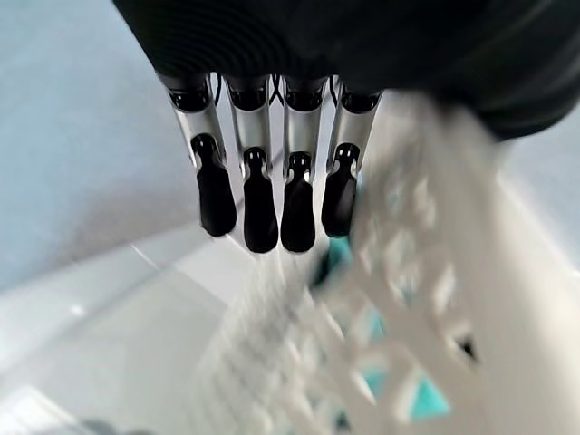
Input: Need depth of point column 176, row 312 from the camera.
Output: I'd say 0.25 m.
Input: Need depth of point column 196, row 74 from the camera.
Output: I'd say 0.10 m.
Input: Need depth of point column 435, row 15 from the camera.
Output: I'd say 0.06 m.
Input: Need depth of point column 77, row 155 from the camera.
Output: I'd say 0.47 m.
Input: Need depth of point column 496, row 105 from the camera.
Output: I'd say 0.10 m.
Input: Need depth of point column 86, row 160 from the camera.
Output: I'd say 0.47 m.
